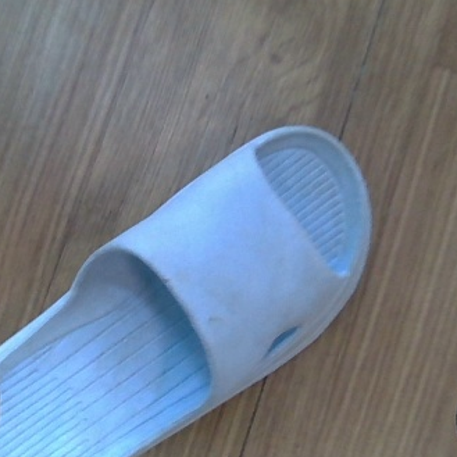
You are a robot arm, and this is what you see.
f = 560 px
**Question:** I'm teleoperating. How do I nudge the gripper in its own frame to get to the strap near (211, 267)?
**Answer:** 0.3 centimeters right, then 4.5 centimeters down, then 12.7 centimeters forward

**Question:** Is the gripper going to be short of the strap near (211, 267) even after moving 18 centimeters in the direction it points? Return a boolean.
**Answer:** false

